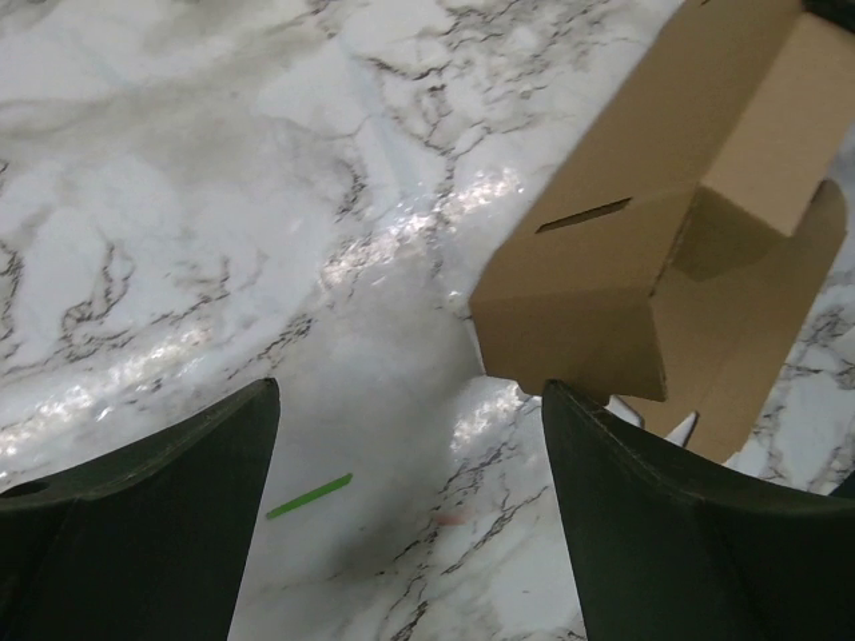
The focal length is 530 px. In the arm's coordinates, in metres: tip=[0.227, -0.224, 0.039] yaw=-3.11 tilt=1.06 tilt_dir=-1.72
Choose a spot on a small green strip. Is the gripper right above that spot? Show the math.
Small green strip: at (342, 481)
Where the gripper would land: (387, 395)
Gap right in the image ≈ -0.014 m
Gap up in the image ≈ -0.028 m
Image right, in the arm's axes = (cos(yaw), sin(yaw)) = (cos(-3.11), sin(-3.11)) = (-1.000, -0.032)
Image up, in the arm's axes = (-sin(yaw), cos(yaw)) = (0.032, -1.000)
Move = gap right × image right + gap up × image up = -0.014 × (-1.000, -0.032) + (-0.028) × (0.032, -1.000) = (0.013, 0.028) m
New position = tip + move = (0.227, -0.224) + (0.013, 0.028) = (0.240, -0.196) m
Length of the move = √(0.013² + 0.028²) = 0.031 m
Lined up (within 0.02 m)? 0.031 ≥ 0.02, so no
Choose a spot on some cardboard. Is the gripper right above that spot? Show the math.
Cardboard: at (636, 257)
Where the gripper would land: (387, 395)
Gap right in the image ≈ 0.038 m
Gap up in the image ≈ 0.028 m
Image right, in the arm's axes = (cos(yaw), sin(yaw)) = (cos(-3.11), sin(-3.11)) = (-1.000, -0.032)
Image up, in the arm's axes = (-sin(yaw), cos(yaw)) = (0.032, -1.000)
Move = gap right × image right + gap up × image up = 0.038 × (-1.000, -0.032) + 0.028 × (0.032, -1.000) = (-0.037, -0.029) m
New position = tip + move = (0.227, -0.224) + (-0.037, -0.029) = (0.190, -0.253) m
Length of the move = √((-0.037)² + (-0.029)²) = 0.047 m
Lined up (within 0.02 m)? 0.047 ≥ 0.02, so no
